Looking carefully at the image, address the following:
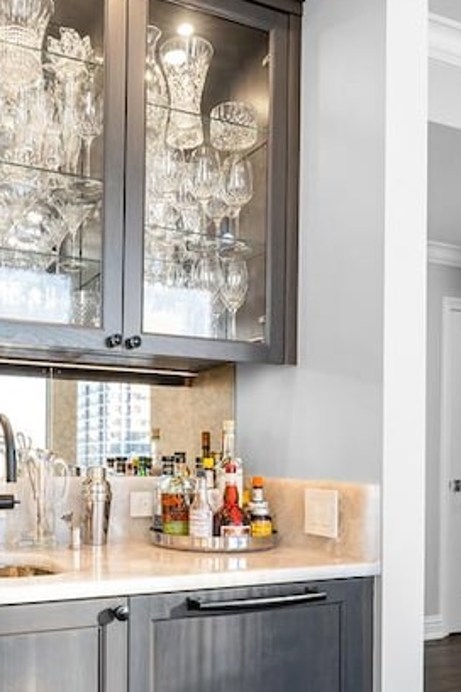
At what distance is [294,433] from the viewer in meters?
2.26

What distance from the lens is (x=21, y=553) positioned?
1976mm

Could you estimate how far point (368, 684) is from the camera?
191 centimetres

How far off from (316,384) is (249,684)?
82cm

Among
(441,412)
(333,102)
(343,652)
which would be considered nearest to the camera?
(343,652)

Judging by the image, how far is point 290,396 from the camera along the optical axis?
2.28m

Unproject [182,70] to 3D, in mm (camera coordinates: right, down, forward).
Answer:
(-143, -742, 2222)

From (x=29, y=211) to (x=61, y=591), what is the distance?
97 centimetres

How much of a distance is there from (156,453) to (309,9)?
4.45ft

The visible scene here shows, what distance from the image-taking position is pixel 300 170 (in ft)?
7.55

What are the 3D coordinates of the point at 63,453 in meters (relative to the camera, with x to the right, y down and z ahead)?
(-0.51, 0.33, 2.30)

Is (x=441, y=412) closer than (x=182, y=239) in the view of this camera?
No

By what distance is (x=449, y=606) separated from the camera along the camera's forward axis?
5.08 metres

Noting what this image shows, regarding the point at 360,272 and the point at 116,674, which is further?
the point at 360,272

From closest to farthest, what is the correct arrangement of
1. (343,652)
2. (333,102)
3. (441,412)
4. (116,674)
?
(116,674) < (343,652) < (333,102) < (441,412)

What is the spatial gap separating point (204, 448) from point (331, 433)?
0.38 metres

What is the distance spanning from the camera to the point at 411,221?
2.07 meters

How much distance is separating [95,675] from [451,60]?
3.06m

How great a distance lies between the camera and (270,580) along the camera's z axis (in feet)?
5.80

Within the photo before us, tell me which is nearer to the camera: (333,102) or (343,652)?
(343,652)

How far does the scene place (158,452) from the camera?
97.4 inches

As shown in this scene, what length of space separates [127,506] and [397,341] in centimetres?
91

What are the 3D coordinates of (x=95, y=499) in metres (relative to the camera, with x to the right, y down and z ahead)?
(-0.39, 0.44, 2.17)
